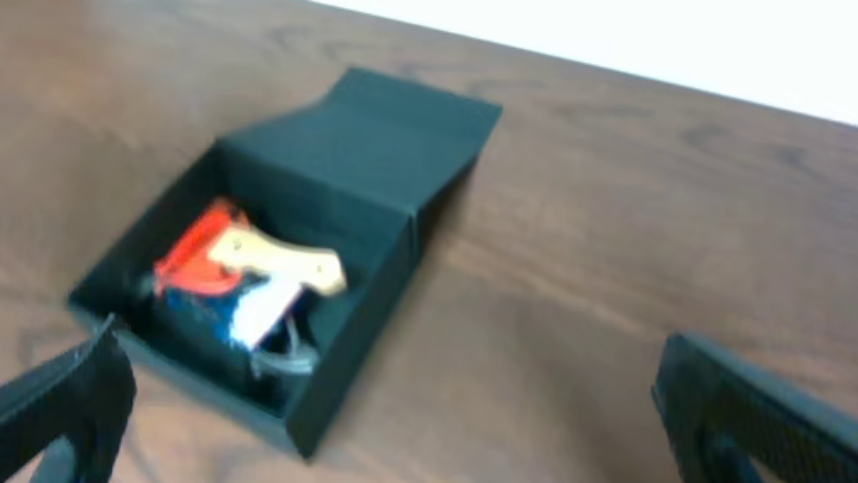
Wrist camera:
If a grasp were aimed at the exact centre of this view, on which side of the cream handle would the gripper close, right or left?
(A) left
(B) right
(B) right
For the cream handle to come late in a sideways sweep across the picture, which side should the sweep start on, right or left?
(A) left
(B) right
(B) right
